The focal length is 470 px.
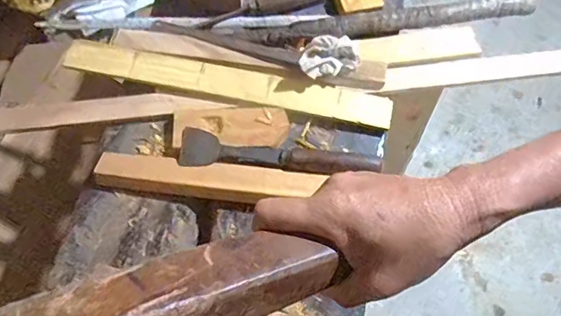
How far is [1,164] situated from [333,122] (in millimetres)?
712

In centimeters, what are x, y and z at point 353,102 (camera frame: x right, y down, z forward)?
(10.4, -7.9, 67.8)

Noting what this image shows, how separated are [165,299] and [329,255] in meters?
0.098

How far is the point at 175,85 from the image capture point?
0.673 meters

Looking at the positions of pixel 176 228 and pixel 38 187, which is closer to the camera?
pixel 176 228

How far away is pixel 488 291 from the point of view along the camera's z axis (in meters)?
1.246

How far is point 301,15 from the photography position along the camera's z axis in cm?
75.8

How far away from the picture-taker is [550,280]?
129.3 cm

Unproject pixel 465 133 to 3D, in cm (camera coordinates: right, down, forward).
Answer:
(56.8, -7.6, 145.4)

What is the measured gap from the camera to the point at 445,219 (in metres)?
0.269

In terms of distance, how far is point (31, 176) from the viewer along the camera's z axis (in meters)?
0.987

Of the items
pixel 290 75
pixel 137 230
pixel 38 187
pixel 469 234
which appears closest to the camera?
pixel 469 234

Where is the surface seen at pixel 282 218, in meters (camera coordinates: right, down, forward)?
(0.001, 0.036, 0.283)

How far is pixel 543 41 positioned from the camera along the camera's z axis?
5.629ft

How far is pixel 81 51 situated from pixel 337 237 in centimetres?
56.8

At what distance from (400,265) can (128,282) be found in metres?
0.150

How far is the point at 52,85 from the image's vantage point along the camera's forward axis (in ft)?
3.572

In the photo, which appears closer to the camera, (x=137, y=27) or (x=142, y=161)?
(x=142, y=161)

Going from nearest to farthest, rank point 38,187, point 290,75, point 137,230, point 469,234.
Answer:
point 469,234
point 137,230
point 290,75
point 38,187

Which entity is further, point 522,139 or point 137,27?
point 522,139

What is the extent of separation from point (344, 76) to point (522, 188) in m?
0.435

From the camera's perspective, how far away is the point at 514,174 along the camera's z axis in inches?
10.82

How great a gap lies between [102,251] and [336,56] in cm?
41.6
